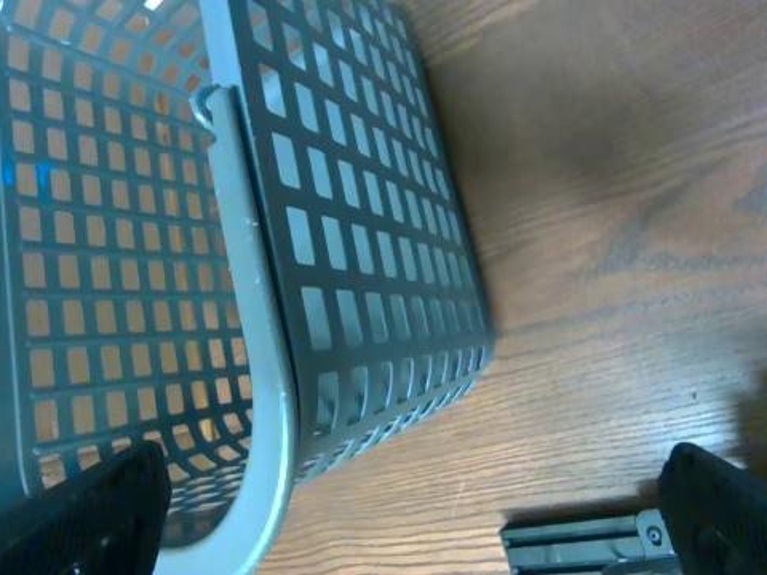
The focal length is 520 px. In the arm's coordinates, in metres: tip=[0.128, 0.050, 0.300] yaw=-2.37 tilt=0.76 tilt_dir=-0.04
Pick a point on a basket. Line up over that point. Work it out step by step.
Basket: pixel (219, 305)
Spot straight below the gripper: (655, 366)
Error right in the picture ≈ -0.310 m
Error up in the picture ≈ 0.042 m
Picture right, in the arm's axes = (cos(yaw), sin(yaw)) = (cos(-2.37), sin(-2.37)) = (-0.717, -0.697)
Picture up, in the arm's axes = (-sin(yaw), cos(yaw)) = (0.697, -0.717)
Move = error right × picture right + error up × picture up = -0.310 × (-0.717, -0.697) + 0.042 × (0.697, -0.717) = (0.252, 0.186) m
Target = tip + move = (0.128, 0.050) + (0.252, 0.186) = (0.380, 0.236) m
Distance to move = √(0.252² + 0.186²) = 0.313 m
Already lined up (within 0.02 m)? 0.313 ≥ 0.02, so no
